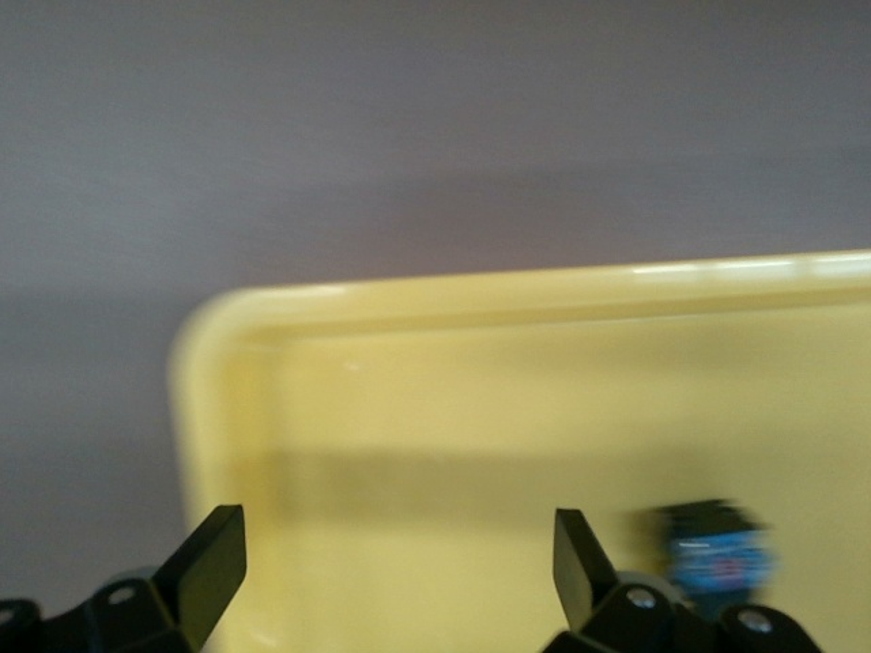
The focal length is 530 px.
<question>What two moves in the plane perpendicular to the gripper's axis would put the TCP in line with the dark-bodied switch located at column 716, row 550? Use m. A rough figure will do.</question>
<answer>Shift 0.12 m right and 0.03 m down.</answer>
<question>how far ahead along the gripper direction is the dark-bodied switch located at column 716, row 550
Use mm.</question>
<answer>Around 40 mm forward.</answer>
